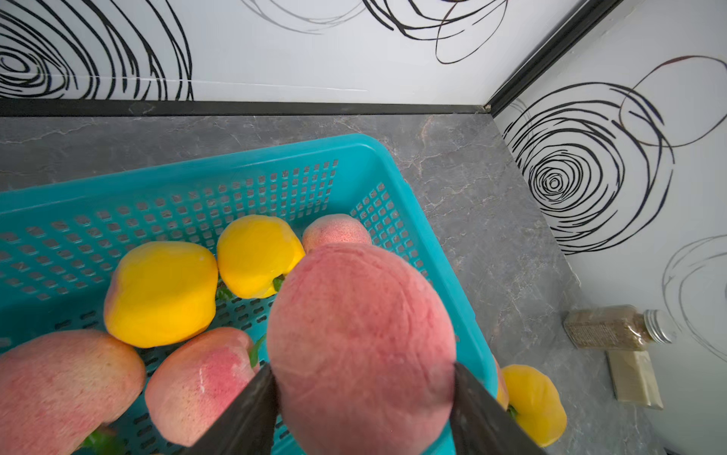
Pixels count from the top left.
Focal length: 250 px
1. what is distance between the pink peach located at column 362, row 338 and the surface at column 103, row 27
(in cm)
36.9 cm.
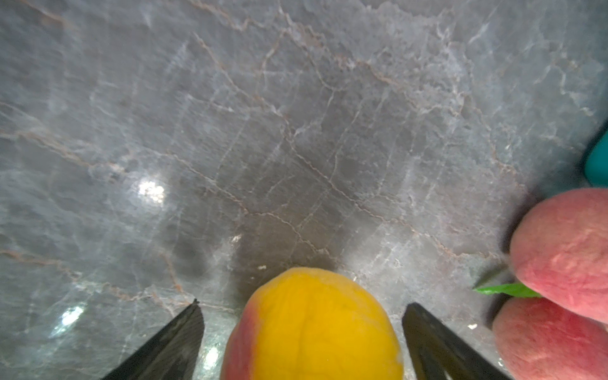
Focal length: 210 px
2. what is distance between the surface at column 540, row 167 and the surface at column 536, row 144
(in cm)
1.9 cm.
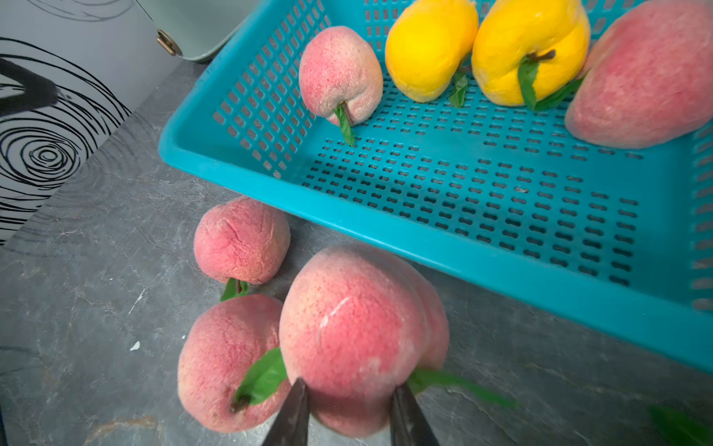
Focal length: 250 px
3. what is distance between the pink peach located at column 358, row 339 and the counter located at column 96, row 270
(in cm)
37.8 cm.
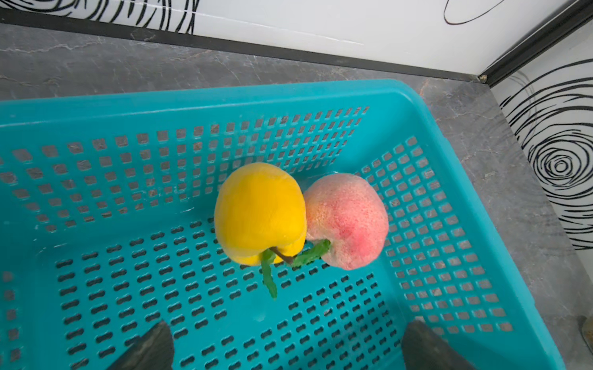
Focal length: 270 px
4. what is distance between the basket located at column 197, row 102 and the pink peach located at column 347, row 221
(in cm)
13.4 cm.
